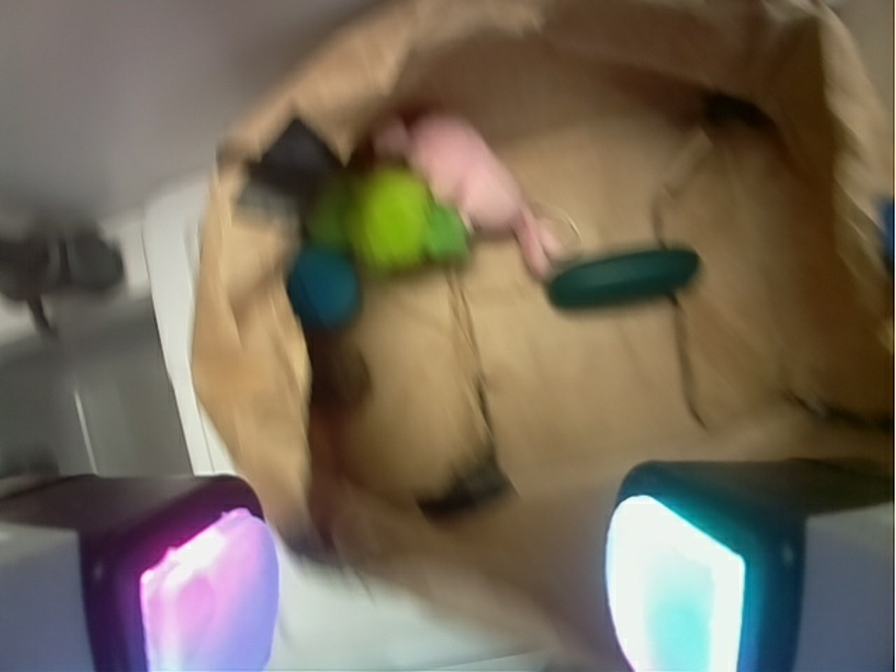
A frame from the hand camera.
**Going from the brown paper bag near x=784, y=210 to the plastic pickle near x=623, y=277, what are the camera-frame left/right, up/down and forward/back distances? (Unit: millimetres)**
left 87 mm, down 36 mm and back 7 mm

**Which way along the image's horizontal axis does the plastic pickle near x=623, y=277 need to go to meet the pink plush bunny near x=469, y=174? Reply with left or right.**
left

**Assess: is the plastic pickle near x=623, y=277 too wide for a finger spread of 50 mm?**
no

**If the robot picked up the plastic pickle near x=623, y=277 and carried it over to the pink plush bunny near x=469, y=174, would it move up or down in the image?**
up

